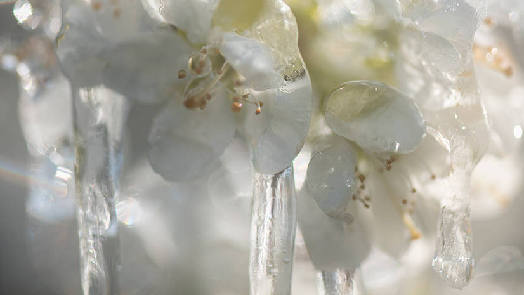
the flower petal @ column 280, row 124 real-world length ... 1 cm
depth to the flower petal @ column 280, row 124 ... 6 cm
